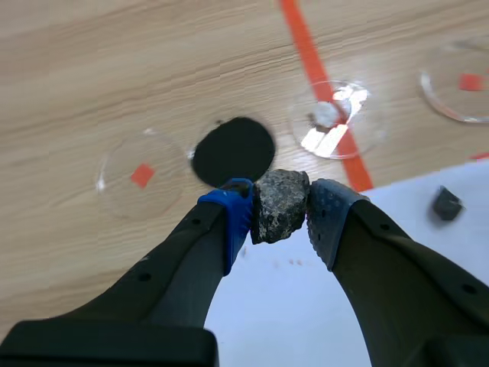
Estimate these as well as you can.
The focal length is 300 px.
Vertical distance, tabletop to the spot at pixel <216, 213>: 16.2 centimeters.
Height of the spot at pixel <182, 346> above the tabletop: 21.5 centimeters.
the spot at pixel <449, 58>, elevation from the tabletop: 0.0 centimeters.
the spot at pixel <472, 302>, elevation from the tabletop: 19.4 centimeters.
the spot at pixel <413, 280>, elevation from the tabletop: 18.2 centimeters.
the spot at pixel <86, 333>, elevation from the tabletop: 21.4 centimeters.
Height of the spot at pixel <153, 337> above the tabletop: 21.4 centimeters.
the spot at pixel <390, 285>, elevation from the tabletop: 17.0 centimeters.
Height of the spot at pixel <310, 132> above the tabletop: 0.0 centimeters.
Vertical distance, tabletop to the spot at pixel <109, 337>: 21.4 centimeters.
